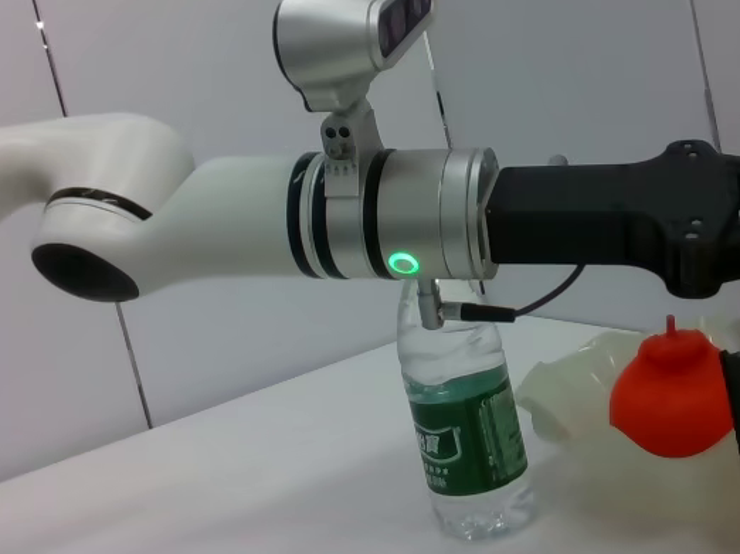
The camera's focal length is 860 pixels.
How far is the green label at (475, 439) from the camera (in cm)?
48.5
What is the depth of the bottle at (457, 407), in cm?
48.9
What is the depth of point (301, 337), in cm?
94.8
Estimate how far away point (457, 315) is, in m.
0.452
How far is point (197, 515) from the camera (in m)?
0.617
